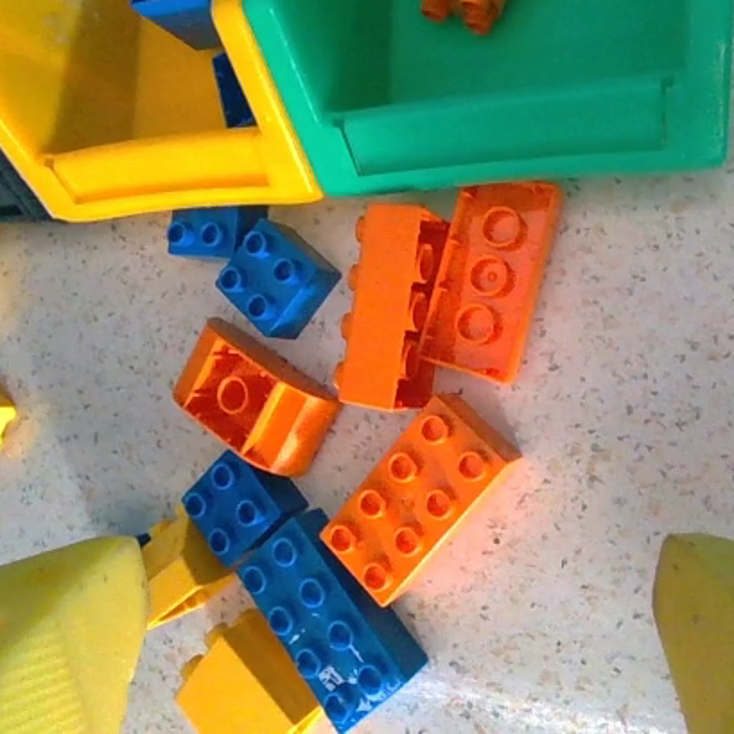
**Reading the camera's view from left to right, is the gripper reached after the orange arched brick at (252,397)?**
yes

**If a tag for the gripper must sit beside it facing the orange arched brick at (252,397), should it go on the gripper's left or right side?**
left

